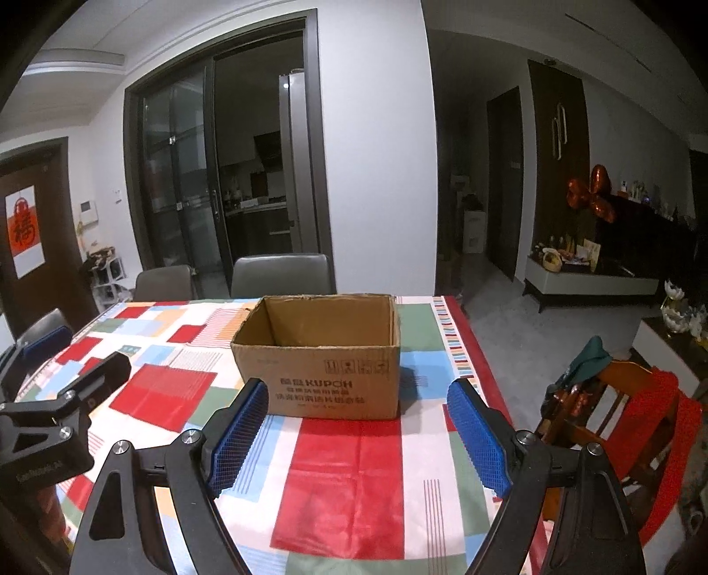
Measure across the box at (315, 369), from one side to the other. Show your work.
Actual span ≈ 20.1 cm
Opposite edges: (315, 296), (315, 417)
Apparent span = 417 - 296 = 121 px
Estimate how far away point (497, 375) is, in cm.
141.2
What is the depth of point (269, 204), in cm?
323.4
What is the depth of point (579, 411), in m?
0.415
